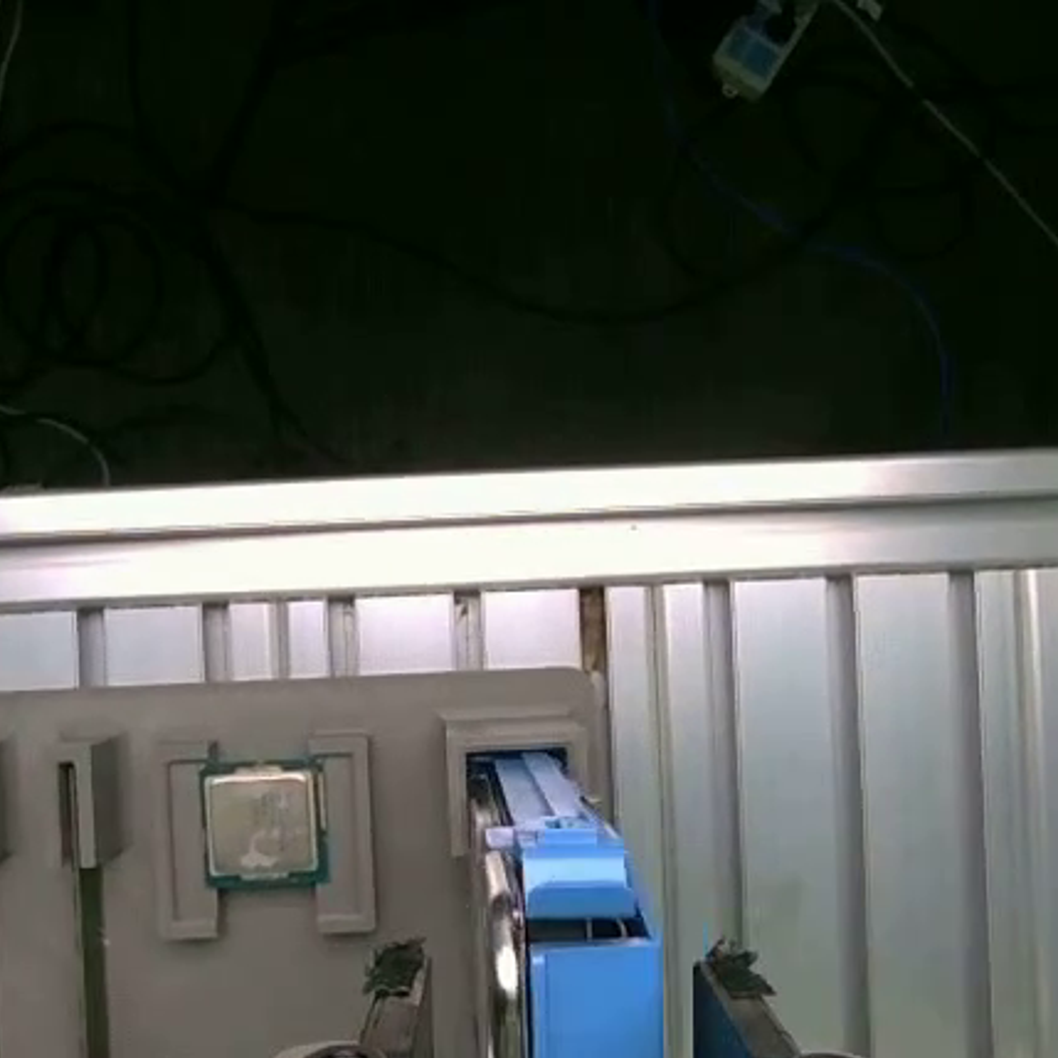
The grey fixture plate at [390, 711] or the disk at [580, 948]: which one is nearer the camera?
disk
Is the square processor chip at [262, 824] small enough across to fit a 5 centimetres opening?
Yes.
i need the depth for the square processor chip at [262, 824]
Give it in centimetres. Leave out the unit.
29.0
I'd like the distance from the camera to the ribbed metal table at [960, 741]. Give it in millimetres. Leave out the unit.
314
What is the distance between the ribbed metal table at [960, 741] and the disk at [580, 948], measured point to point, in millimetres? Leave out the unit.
216
